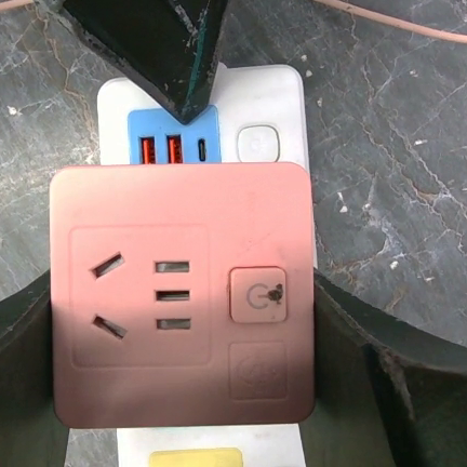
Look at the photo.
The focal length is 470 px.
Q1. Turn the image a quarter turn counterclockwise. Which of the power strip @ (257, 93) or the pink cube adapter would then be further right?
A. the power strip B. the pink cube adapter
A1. B

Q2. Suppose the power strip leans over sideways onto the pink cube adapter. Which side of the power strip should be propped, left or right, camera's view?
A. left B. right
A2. A

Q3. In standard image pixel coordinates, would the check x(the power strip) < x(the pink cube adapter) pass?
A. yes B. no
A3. B

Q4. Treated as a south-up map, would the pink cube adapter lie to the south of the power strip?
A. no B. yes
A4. A

